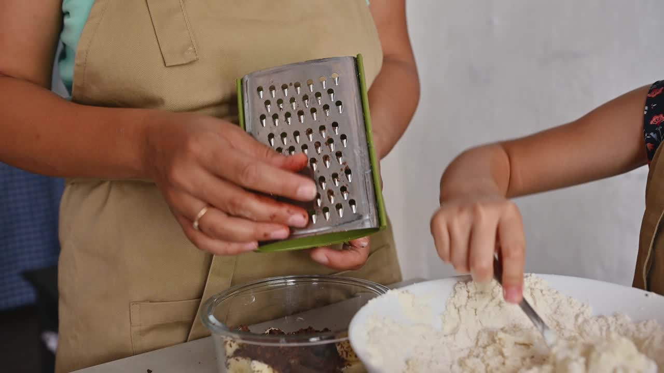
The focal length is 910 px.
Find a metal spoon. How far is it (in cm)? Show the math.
Location: (528, 309)
Edge pixels: (493, 256), (554, 343)
Size in pixels = √((554 − 493)² + (343 − 256)²) = 106 px
Actual size ≈ 10.2 cm
Depth = focal length × actual size ÷ size in pixels = 910 × 10.2 ÷ 106 = 87.6 cm
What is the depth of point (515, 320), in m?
0.913
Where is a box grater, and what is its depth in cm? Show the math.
Location: (326, 141)
Edge pixels: (293, 63), (351, 239)
Size in pixels = √((351 − 293)² + (239 − 63)²) = 185 px
Actual size ≈ 19.1 cm
Depth = focal length × actual size ÷ size in pixels = 910 × 19.1 ÷ 185 = 94.0 cm
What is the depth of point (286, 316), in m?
1.051
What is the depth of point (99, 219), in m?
1.121
